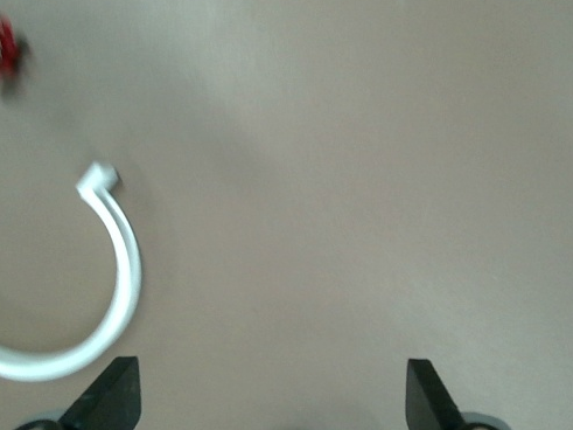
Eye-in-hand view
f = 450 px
real distance the spot at pixel 292,258 to the spot at pixel 297,139	96 millimeters
the spot at pixel 229,106 distance from lens	362 millimeters
the spot at pixel 571,243 depth value	359 millimeters
